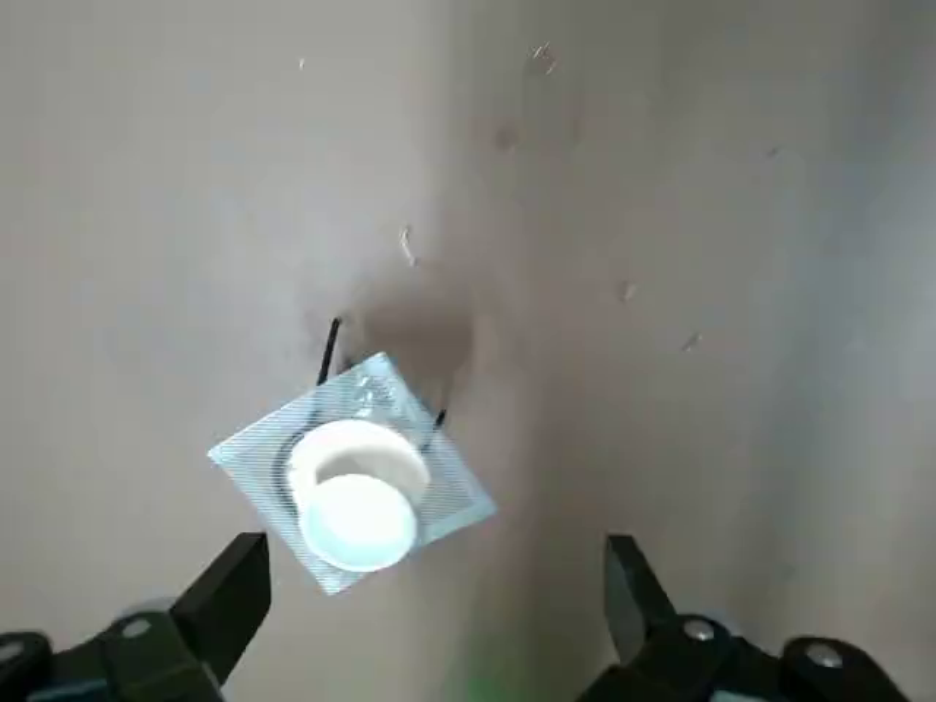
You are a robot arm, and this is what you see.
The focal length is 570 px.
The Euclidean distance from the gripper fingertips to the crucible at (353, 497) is 185 millimeters.
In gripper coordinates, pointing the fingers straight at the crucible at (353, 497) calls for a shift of 63 millimeters left and 51 millimeters down.
